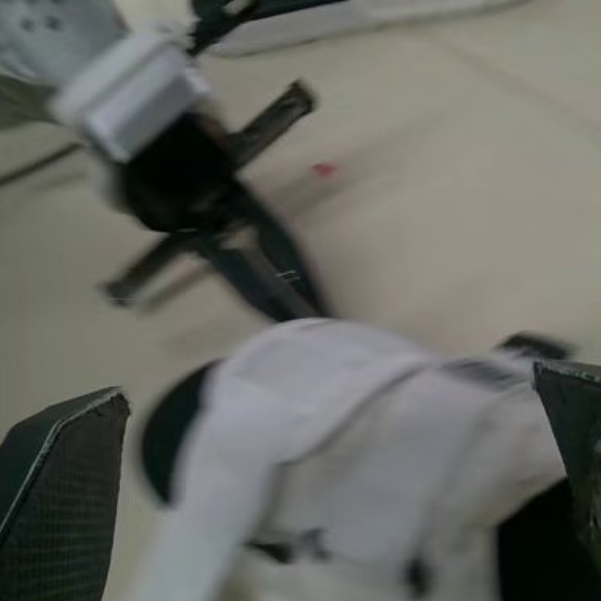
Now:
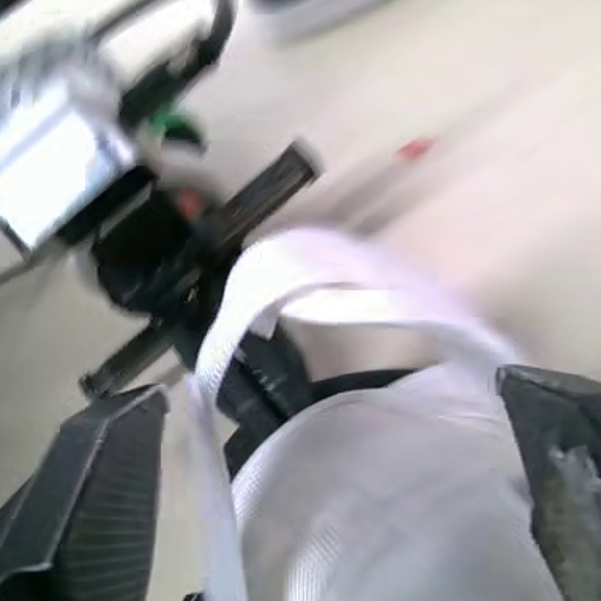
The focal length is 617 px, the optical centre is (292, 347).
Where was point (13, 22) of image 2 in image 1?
out of view
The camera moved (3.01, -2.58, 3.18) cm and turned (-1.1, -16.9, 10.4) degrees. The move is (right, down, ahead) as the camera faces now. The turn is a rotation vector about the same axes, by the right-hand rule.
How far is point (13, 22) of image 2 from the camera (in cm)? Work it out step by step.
Same point in image 1: out of view, so can't triangulate
Depth ≈ 61.4 cm
